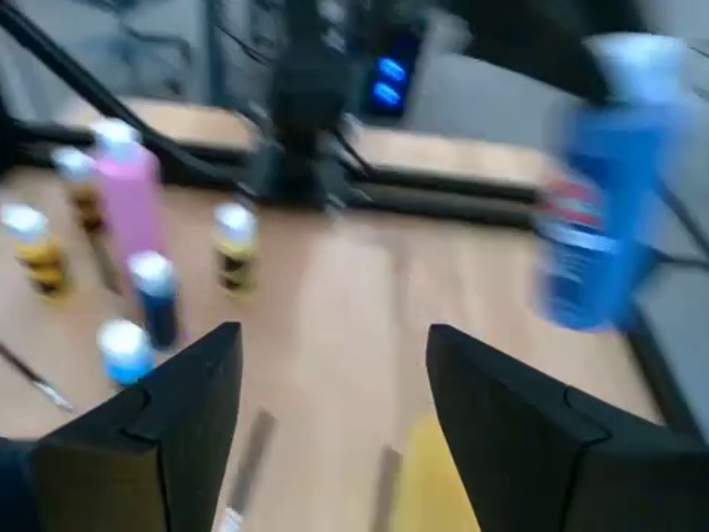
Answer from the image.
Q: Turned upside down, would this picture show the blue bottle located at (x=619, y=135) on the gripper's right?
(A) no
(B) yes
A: (A)
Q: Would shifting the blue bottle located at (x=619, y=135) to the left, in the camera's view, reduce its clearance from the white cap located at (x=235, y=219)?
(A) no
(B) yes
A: (B)
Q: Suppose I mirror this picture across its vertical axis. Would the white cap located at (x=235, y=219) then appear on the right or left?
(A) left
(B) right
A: (B)
